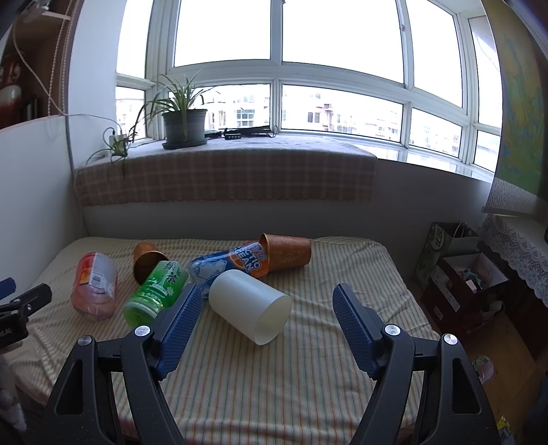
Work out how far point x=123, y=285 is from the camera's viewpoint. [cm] 32.9 centimeters
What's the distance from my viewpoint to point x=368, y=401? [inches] 6.7 inches
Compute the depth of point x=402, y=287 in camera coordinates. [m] 0.345 meters
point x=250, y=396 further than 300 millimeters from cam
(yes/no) no
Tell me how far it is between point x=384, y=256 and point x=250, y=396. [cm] 38.8 centimeters
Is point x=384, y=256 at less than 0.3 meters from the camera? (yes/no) no
